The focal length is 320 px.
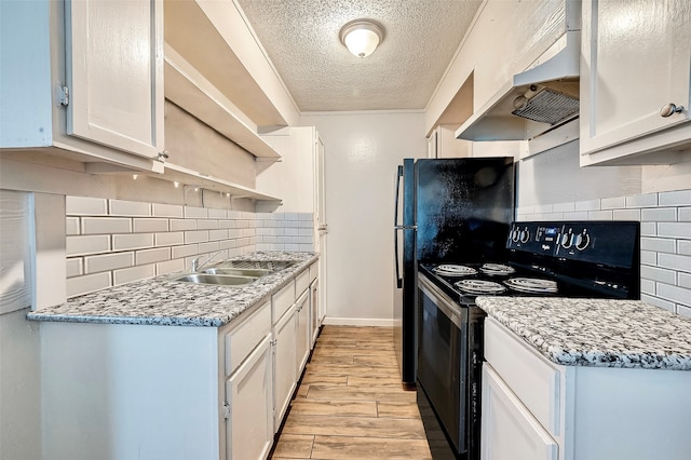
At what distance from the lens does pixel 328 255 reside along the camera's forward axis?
12.1ft

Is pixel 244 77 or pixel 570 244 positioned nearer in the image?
pixel 570 244

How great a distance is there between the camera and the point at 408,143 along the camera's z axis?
143 inches

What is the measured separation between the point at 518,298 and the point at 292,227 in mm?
2263

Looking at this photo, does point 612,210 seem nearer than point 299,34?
Yes

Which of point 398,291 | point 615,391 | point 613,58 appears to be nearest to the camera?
point 615,391

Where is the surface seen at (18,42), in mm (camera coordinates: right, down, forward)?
(-758, -435, 734)

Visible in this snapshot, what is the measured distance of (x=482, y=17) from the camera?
74.7 inches

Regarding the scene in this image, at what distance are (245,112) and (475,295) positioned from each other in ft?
7.98

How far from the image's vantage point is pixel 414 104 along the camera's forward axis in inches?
136

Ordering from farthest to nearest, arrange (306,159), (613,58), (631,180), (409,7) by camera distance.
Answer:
(306,159) > (409,7) > (631,180) > (613,58)

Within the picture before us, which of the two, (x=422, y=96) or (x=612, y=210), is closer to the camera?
(x=612, y=210)

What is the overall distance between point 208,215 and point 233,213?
409 mm

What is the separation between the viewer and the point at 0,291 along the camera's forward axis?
0.90 meters

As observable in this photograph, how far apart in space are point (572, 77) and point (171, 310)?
1.53 m

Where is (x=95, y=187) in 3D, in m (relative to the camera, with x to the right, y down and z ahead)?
(-0.98, -0.17, 1.24)

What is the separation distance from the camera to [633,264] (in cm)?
111

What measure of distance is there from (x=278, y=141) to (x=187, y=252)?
5.16ft

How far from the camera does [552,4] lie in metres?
1.16

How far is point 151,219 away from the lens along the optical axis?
1554 mm

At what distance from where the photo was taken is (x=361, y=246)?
3.68 meters

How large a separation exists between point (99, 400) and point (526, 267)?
1.92 m

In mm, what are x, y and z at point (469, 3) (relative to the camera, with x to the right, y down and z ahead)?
(738, -1350, 1888)
